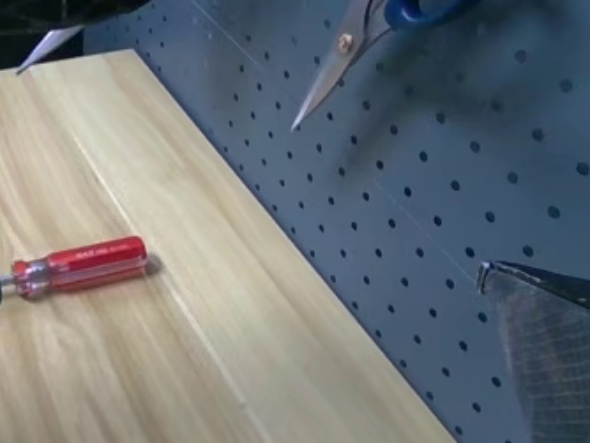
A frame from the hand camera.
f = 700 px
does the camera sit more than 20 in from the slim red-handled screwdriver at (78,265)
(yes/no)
no
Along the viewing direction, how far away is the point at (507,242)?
Roughly 33.3 cm.
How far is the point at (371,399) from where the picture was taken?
About 40.5 cm.
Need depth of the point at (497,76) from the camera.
31.1 cm.
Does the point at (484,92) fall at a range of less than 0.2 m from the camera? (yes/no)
no
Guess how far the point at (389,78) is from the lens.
That's 36.6 cm.
